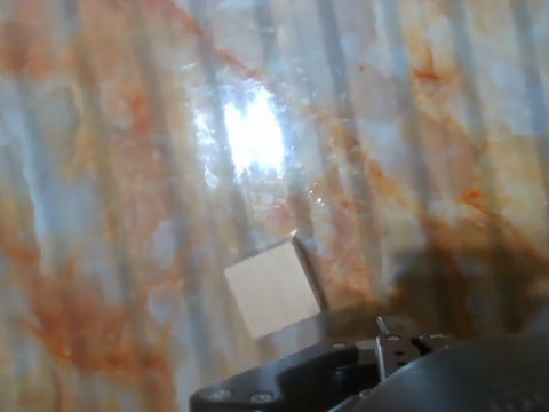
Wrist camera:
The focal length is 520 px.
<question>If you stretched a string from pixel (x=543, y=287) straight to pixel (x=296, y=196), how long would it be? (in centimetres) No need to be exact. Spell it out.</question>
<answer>Nineteen centimetres.</answer>
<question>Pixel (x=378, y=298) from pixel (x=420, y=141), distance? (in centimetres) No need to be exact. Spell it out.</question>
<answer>Twelve centimetres.</answer>
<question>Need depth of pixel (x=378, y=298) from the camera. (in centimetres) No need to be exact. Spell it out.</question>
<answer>Thirty-eight centimetres.</answer>
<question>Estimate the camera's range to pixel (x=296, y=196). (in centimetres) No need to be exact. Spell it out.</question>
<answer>Thirty-eight centimetres.</answer>
